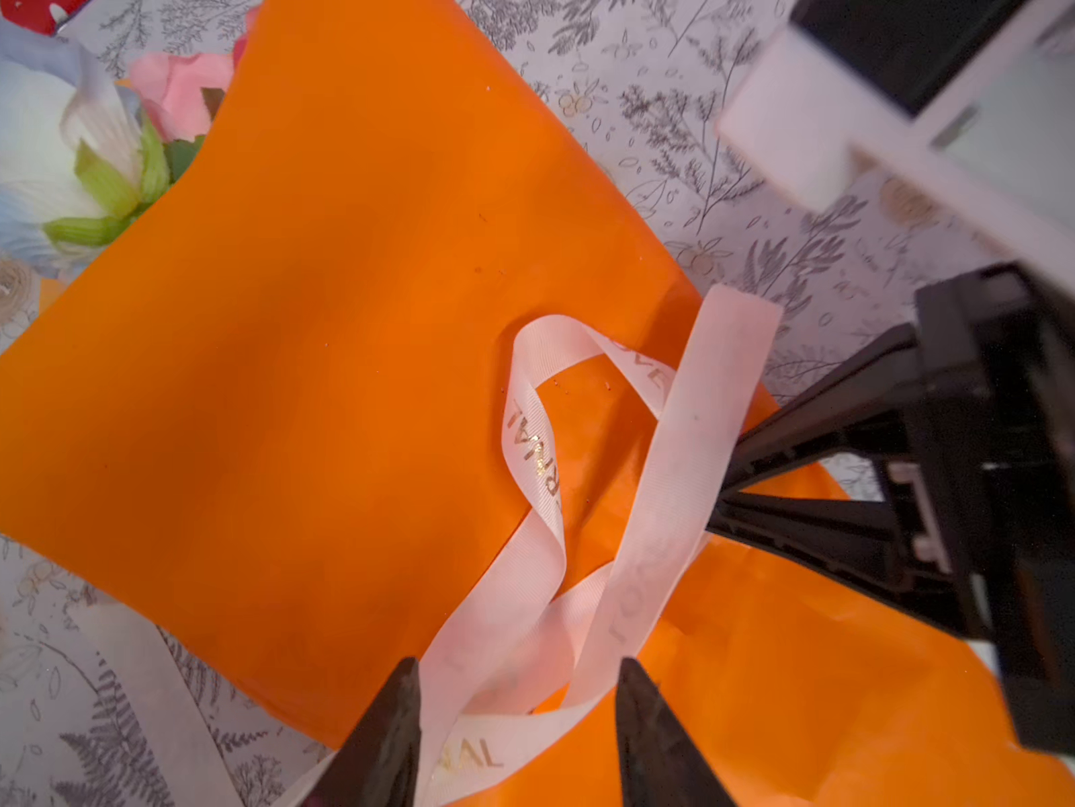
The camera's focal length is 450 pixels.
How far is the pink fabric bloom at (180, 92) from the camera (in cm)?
21.4
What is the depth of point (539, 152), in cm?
18.8
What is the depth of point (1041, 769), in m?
0.150
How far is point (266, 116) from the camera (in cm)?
18.5
